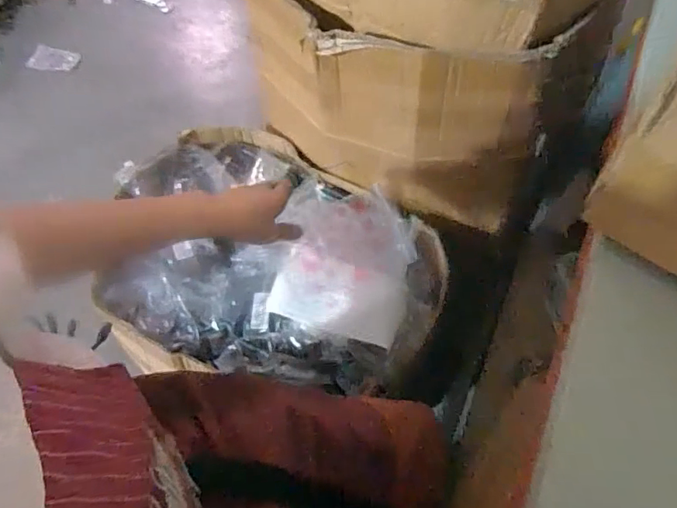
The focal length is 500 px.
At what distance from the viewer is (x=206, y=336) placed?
80.3 centimetres

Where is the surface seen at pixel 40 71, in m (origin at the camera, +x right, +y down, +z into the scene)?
(-0.942, -0.575, 1.593)

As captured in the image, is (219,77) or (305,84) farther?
(219,77)

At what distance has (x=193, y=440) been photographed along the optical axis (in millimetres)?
479

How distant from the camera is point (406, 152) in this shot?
76.1 centimetres

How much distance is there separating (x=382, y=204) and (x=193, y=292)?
0.358 meters

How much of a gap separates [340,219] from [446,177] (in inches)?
7.40

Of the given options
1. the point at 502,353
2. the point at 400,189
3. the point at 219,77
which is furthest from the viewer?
the point at 219,77

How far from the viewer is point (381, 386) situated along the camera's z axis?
0.751m

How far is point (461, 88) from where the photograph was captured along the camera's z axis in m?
0.643

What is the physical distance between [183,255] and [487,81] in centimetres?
55.0

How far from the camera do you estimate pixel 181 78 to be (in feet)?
5.270

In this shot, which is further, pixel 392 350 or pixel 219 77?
pixel 219 77

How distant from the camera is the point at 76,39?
169.1 centimetres

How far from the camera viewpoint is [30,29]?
168.1 centimetres

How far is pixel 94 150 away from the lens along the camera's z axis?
152.9cm

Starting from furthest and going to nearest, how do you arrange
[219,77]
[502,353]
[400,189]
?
1. [219,77]
2. [400,189]
3. [502,353]

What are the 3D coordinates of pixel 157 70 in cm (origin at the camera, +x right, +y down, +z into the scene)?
(-58.4, -59.0, 162.6)

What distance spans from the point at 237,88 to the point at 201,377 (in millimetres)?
1232

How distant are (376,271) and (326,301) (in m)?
0.098

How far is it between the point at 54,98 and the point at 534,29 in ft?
4.991

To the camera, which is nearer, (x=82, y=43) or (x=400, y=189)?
(x=400, y=189)

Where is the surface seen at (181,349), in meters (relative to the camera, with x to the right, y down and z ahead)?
(-0.245, 0.149, 0.775)
